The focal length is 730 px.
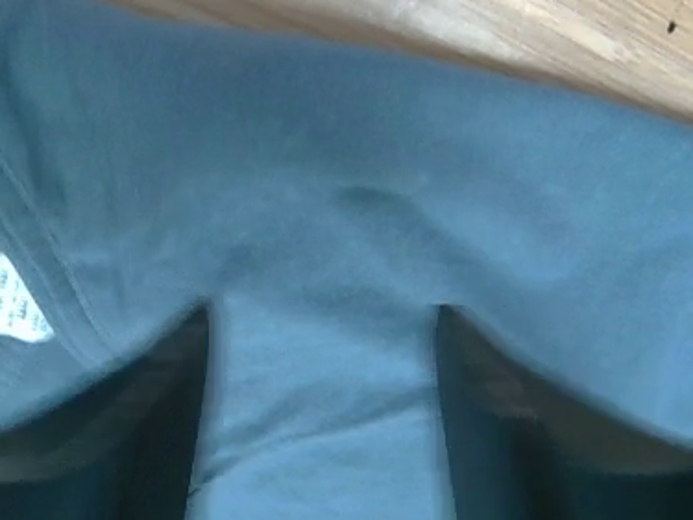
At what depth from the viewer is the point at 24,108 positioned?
154 mm

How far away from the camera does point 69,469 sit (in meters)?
0.068

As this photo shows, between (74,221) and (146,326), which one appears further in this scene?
(146,326)

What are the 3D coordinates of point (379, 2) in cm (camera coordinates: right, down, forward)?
(0.7, -5.7, 15.9)

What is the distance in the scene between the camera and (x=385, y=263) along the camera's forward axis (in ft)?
0.652

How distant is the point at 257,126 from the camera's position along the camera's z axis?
0.550ft

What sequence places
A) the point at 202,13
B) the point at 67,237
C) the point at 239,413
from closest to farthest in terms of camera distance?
1. the point at 202,13
2. the point at 67,237
3. the point at 239,413

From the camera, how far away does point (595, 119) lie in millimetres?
187

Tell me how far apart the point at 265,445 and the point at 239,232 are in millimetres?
79

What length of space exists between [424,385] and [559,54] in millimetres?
108

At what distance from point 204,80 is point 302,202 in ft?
0.131

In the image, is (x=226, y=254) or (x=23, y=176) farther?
(x=226, y=254)

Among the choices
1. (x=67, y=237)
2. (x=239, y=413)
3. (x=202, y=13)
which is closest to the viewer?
(x=202, y=13)

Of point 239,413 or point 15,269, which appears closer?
point 15,269

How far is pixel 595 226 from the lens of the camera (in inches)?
8.18

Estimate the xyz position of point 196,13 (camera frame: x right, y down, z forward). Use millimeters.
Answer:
(-32, -52, 152)

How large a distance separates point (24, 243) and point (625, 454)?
0.146 metres

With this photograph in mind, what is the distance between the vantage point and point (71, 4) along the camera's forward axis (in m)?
0.145

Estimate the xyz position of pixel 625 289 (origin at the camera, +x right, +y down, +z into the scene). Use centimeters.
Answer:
(8.6, 0.9, 22.4)

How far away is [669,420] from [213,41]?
0.699 ft

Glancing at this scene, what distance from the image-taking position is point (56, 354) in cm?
19.2

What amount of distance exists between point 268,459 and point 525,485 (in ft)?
0.548

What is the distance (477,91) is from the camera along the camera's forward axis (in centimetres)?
17.5
